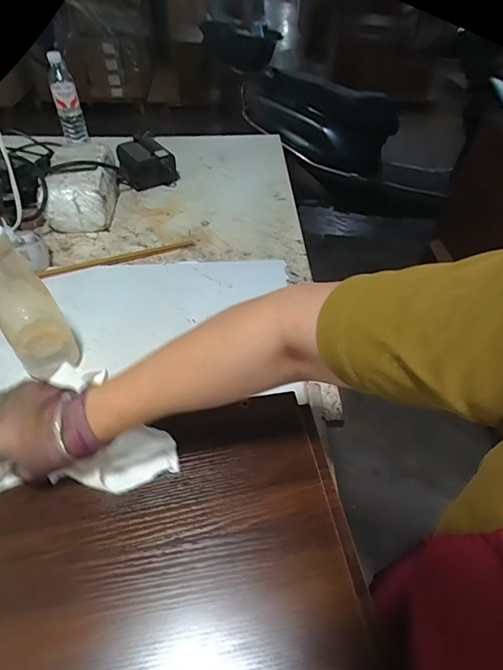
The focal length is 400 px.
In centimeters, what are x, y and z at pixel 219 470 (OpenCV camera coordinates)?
(-3.3, 14.0, 41.6)

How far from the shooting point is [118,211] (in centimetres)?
96.2

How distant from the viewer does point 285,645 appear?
0.317 m

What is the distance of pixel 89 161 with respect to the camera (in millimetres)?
906

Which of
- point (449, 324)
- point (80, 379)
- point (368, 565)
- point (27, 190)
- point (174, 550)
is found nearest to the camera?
point (449, 324)

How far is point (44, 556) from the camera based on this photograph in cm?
35.1

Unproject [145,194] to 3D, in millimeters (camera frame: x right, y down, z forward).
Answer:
(-270, -358, 1027)

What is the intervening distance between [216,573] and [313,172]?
222.4cm

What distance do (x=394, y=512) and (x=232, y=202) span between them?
1139 mm

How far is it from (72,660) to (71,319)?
0.484 m

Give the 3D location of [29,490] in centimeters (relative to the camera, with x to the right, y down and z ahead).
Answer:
(-21.8, 15.2, 39.5)

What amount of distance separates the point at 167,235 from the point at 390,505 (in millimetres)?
1147

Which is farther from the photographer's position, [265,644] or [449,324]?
[265,644]

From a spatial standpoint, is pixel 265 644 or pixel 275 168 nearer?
pixel 265 644

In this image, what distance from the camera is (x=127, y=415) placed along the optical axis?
1.111 feet

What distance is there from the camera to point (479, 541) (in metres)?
0.222

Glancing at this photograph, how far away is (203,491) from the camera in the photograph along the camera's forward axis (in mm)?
401

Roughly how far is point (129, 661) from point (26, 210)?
89.5 cm

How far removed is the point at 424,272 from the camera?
0.245 meters

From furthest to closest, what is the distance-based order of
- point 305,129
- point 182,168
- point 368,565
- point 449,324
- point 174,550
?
point 305,129
point 368,565
point 182,168
point 174,550
point 449,324

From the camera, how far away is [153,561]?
14.04 inches

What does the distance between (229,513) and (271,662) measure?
11.7 cm

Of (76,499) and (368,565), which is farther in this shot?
(368,565)
